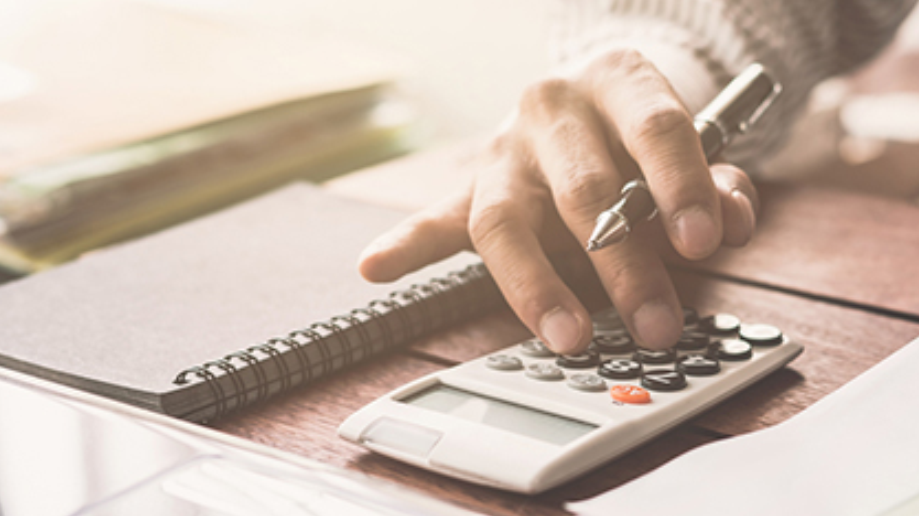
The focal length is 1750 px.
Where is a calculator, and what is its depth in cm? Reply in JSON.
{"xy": [567, 402], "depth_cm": 49.0}
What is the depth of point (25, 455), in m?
0.446
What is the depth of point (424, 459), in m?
0.472
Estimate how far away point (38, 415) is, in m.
0.467
